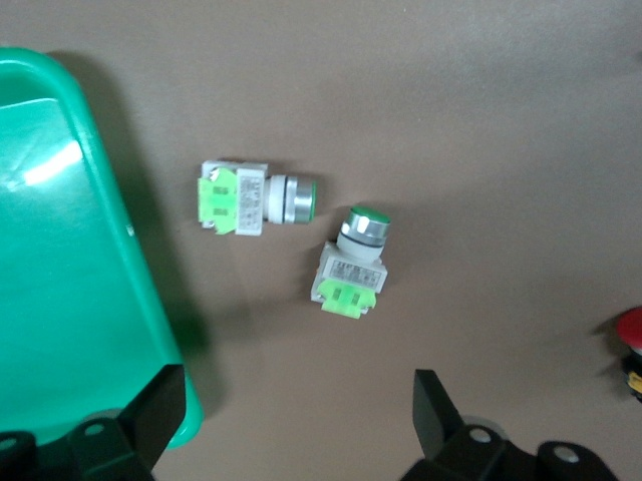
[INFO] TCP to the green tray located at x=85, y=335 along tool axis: 9.4 cm
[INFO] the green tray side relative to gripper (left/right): left
